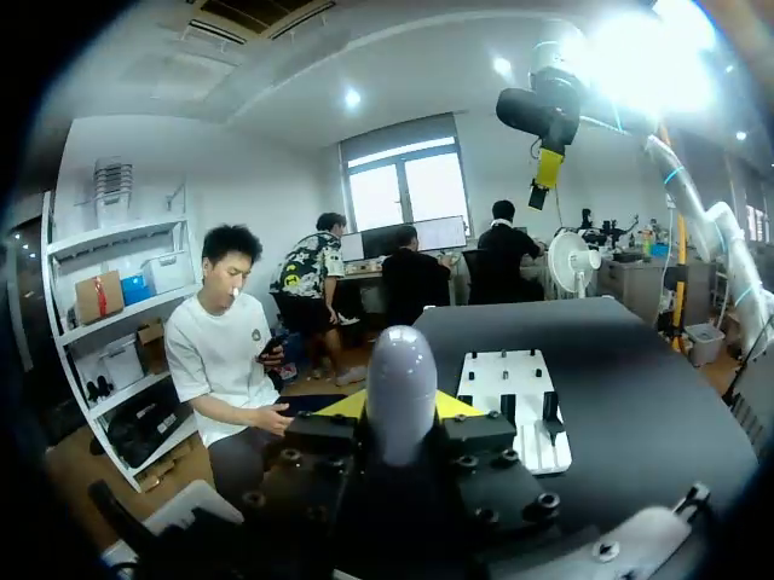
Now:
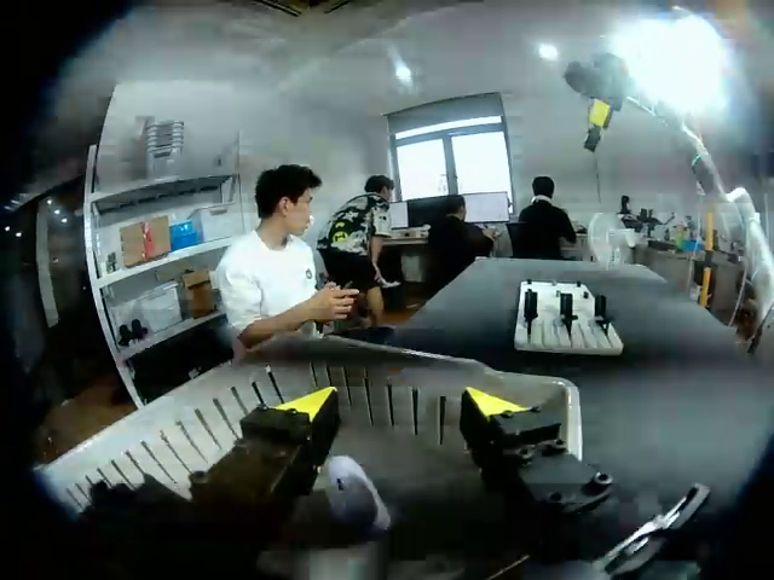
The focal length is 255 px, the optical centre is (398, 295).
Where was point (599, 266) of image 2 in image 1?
[558, 309]
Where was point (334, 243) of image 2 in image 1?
[286, 287]
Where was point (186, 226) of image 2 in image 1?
[138, 279]
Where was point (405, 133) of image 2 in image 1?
[358, 160]
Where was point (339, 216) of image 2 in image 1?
[290, 259]
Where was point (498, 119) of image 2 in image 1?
[451, 140]
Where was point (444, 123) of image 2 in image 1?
[396, 148]
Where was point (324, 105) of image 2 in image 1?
[275, 137]
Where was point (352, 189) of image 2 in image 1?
[304, 223]
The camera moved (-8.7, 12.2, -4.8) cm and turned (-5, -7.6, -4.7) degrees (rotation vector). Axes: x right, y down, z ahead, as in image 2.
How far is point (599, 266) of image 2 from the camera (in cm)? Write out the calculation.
Same point in image 1: (558, 309)
Lens distortion: too large to triangulate
Depth by eye ≈ 64.9 cm
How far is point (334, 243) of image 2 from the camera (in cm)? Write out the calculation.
Same point in image 1: (286, 287)
Lens distortion: too large to triangulate
Depth by eye ≈ 173.1 cm
